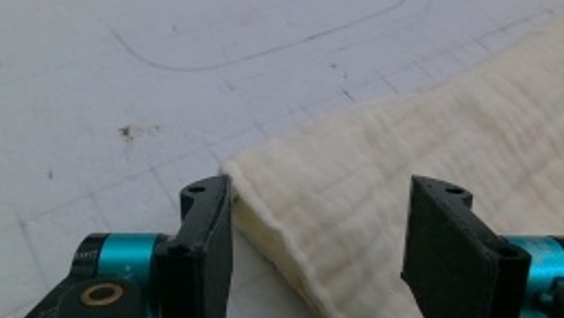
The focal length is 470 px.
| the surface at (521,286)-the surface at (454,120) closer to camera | the surface at (521,286) |
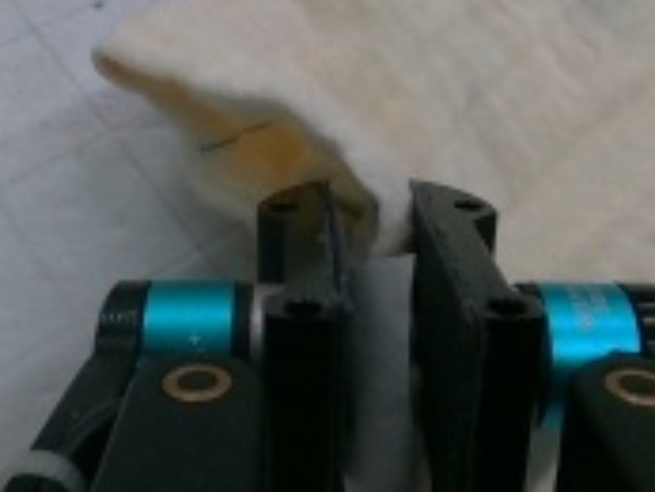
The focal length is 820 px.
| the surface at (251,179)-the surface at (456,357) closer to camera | the surface at (456,357) |
